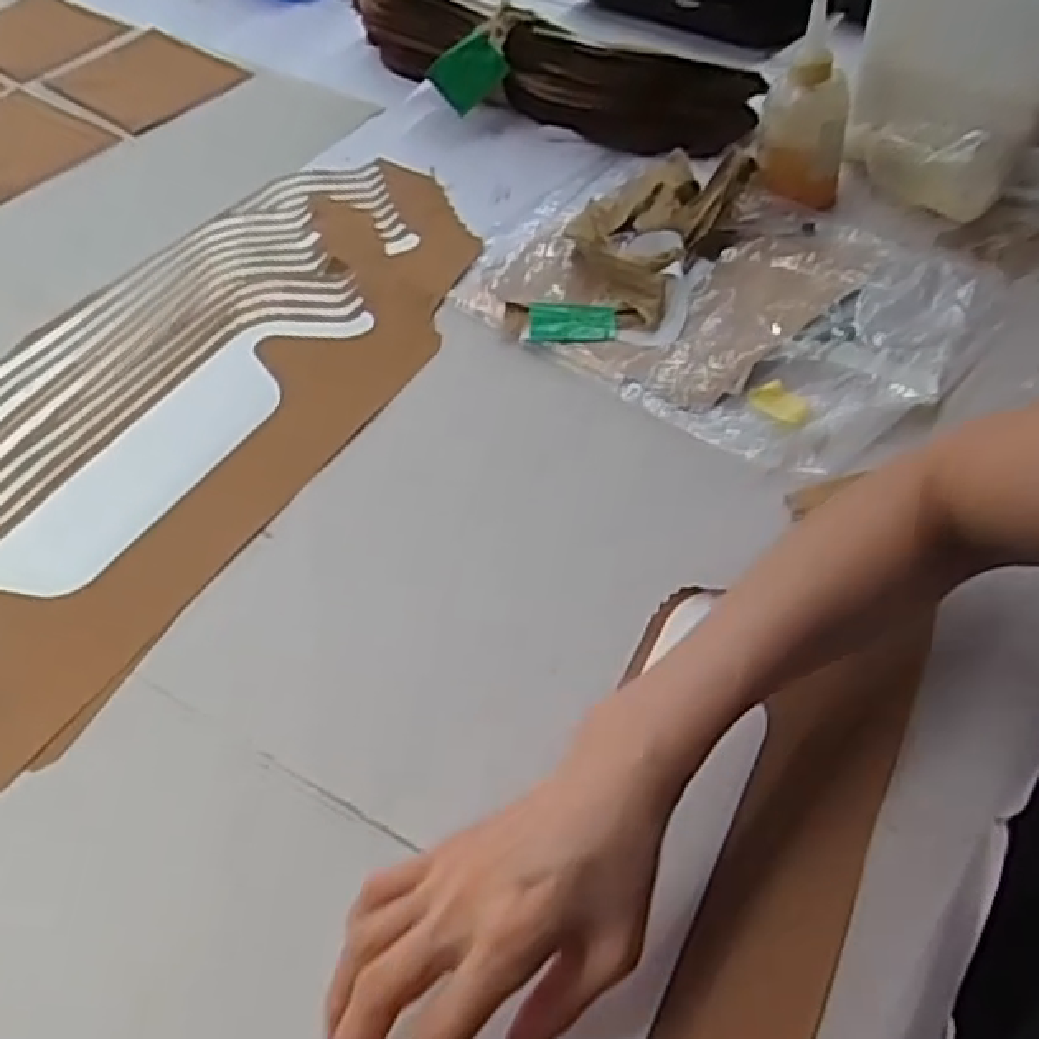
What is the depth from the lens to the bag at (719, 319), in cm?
71.9
